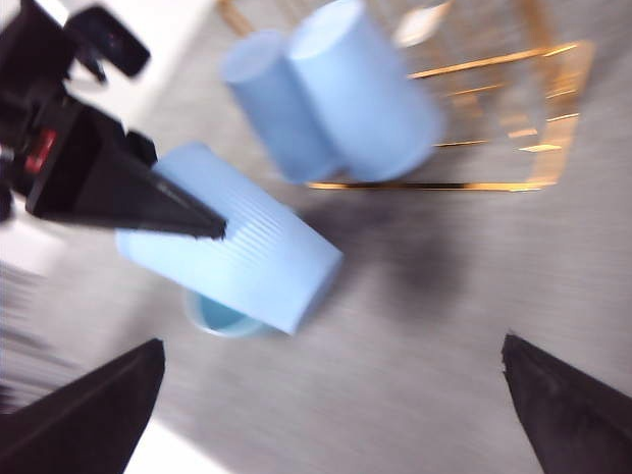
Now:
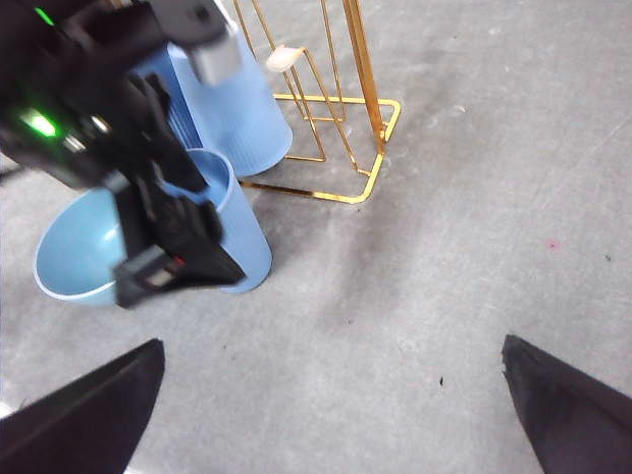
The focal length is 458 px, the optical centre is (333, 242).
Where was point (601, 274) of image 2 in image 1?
out of view
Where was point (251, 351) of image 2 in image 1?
[417, 391]
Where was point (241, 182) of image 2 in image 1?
[385, 184]
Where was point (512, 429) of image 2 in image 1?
out of view
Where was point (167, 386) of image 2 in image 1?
[328, 429]
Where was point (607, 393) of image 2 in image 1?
on the gripper
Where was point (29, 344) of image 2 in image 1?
[199, 374]
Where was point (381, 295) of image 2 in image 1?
[591, 316]
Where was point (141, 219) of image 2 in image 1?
moved
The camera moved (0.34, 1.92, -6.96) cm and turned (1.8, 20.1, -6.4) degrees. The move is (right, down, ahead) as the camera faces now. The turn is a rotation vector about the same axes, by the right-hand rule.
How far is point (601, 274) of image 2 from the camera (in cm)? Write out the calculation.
Same point in image 1: out of view, so can't triangulate
Depth ~ 32.2 cm
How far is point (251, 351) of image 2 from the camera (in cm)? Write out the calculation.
Same point in image 1: (417, 391)
Lens distortion: small
With the camera's turn undone = (417, 391) rotated by (-1.8, -20.1, 6.4) degrees = (237, 407)
Shift in y = 407 - 351 = 56 px
Pixels from centre = 407 - 242 = 165 px
Depth = (focal length * move down - pixels from centre * move ahead) / shift = (458 * 1.92 - 165 * (-6.96)) / 56 = (879.36 - (-1148.4)) / 56 = 2027.76 / 56 = 36.2 cm
